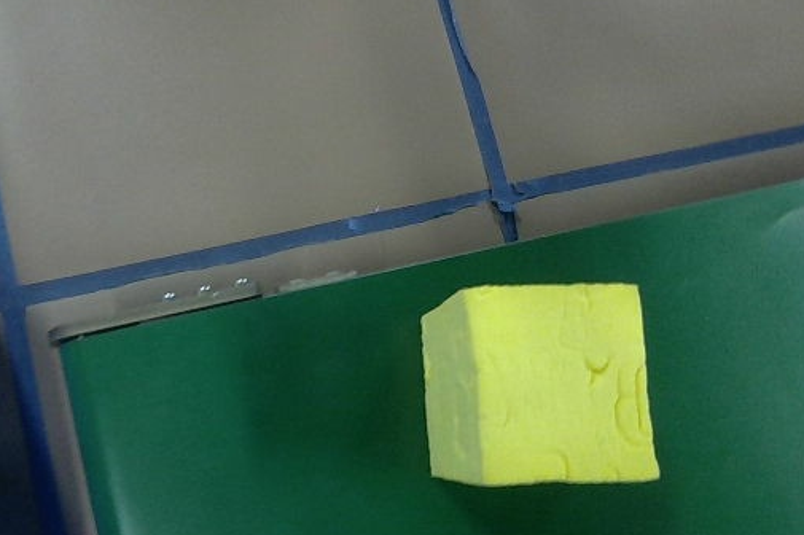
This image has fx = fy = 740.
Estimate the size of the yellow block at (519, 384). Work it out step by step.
Actual span ≈ 7.7 cm
Endpoints: (425, 388), (645, 381)
Span in pixels = sqrt((645 - 425)^2 + (388 - 381)^2) = 220 px
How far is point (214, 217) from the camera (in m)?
0.356
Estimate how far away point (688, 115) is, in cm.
38.7
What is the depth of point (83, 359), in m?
0.271
